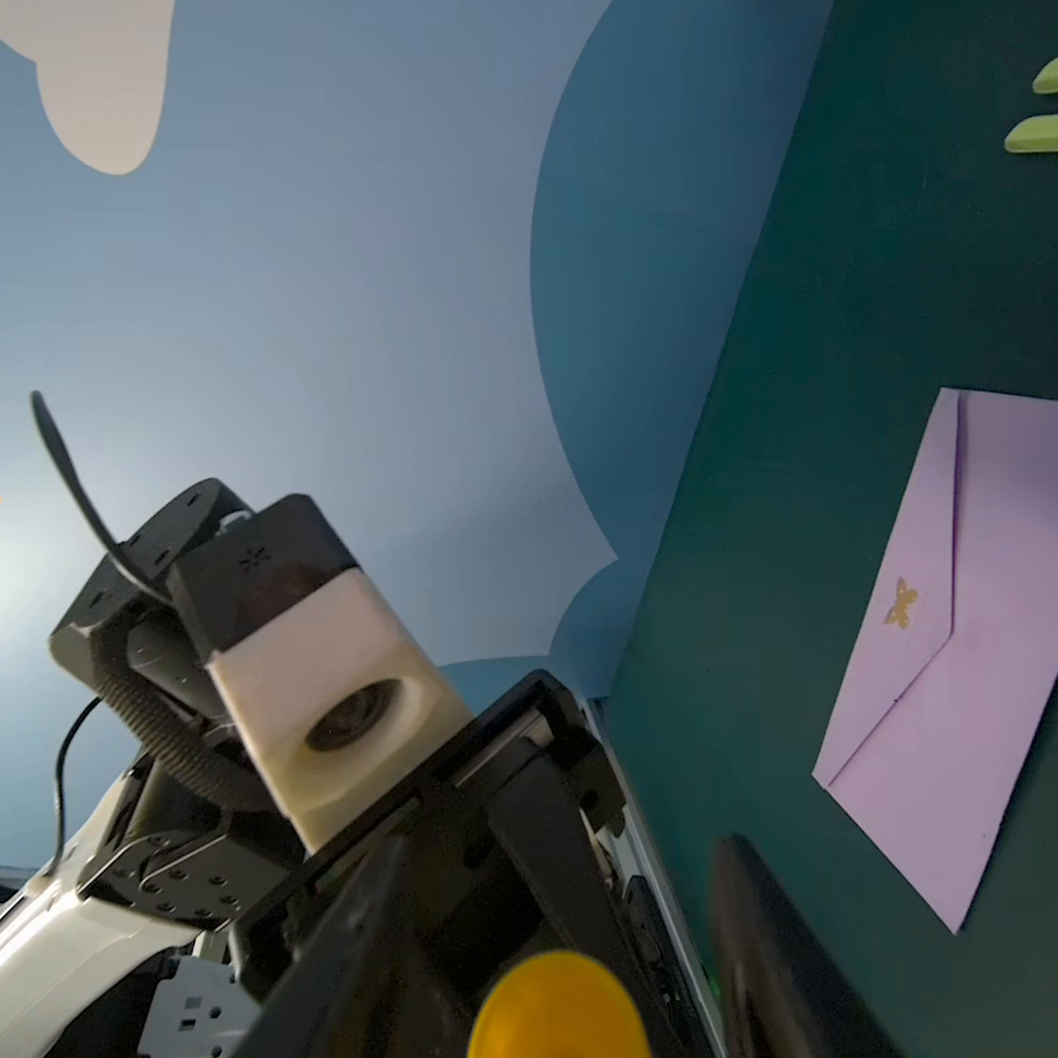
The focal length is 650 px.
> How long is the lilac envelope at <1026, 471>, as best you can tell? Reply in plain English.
around 21.8 centimeters
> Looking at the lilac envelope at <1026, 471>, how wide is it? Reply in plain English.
10.0 centimeters wide.
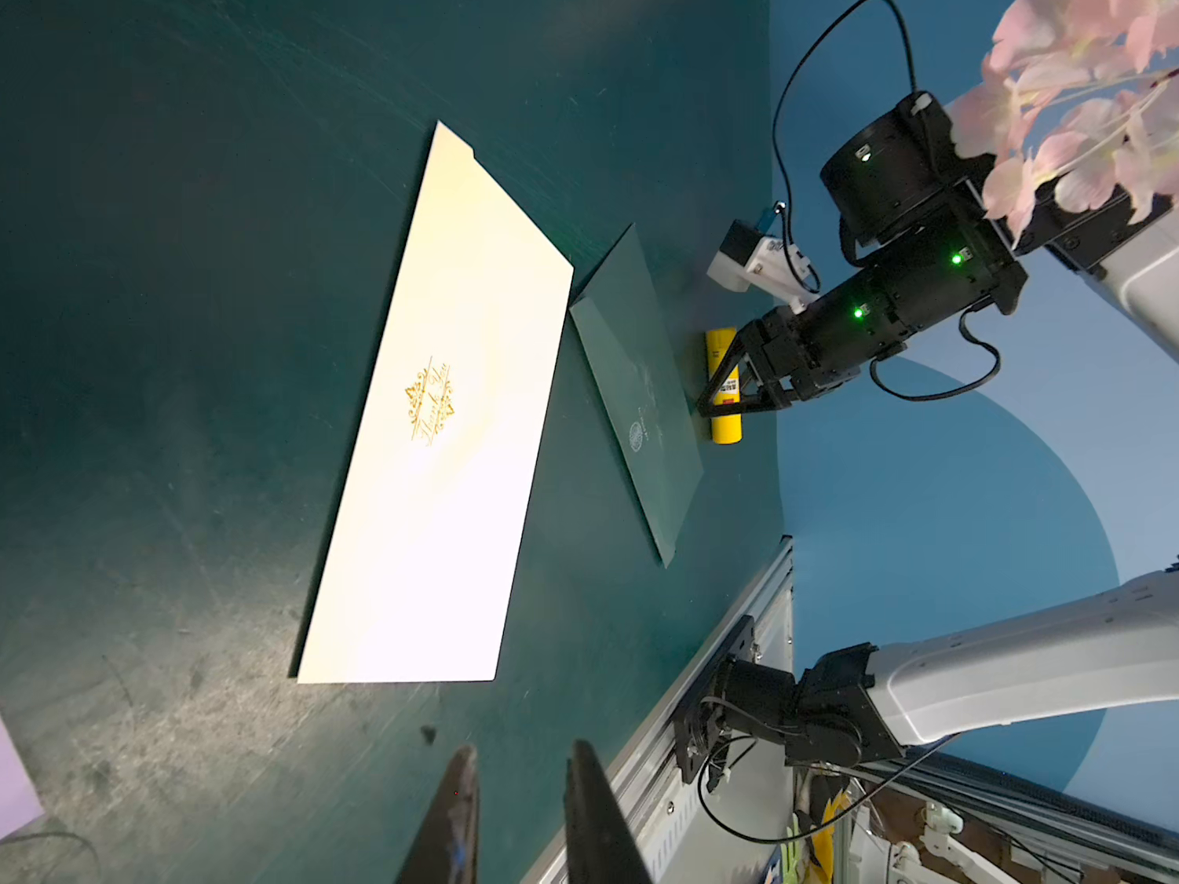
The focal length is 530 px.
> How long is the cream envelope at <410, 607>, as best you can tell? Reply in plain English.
around 21.4 centimeters
